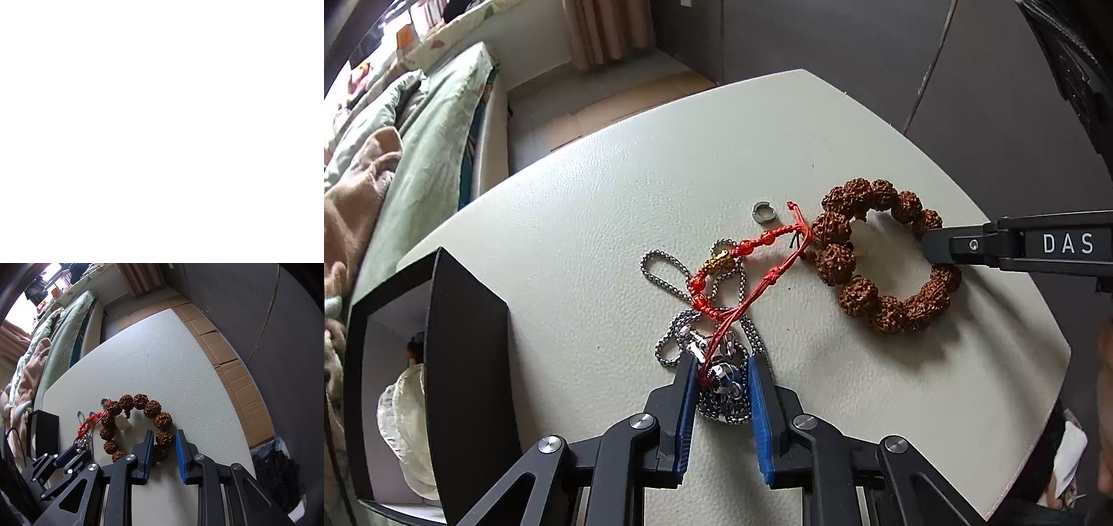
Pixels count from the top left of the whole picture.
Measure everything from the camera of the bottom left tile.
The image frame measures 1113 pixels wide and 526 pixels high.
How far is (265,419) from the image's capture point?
44.8 centimetres

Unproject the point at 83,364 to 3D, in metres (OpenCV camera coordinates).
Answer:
(-0.173, -0.082, 0.220)

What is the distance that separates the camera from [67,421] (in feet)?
0.62

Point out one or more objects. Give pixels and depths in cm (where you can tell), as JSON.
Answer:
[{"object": "white charm", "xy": [122, 423], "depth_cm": 13.8}, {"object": "brown seed-bead bracelet", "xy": [152, 408]}]

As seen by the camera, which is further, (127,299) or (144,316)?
(127,299)

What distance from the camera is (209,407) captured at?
0.12 meters

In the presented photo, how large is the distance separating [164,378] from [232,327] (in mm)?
616

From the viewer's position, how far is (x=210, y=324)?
2.244 feet

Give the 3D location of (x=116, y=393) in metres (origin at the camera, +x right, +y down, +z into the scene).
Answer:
(-0.067, -0.013, 0.169)

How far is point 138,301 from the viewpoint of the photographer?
1034 mm

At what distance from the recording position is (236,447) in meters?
0.10

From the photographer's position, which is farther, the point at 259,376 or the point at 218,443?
the point at 259,376

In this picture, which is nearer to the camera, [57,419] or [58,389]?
[57,419]

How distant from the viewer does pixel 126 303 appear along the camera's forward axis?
1.09 meters

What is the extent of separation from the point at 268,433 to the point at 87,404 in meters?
0.69

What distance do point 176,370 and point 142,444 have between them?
0.10m

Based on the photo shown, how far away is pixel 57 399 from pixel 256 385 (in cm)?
78.4

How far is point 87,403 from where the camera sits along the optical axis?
0.599 ft
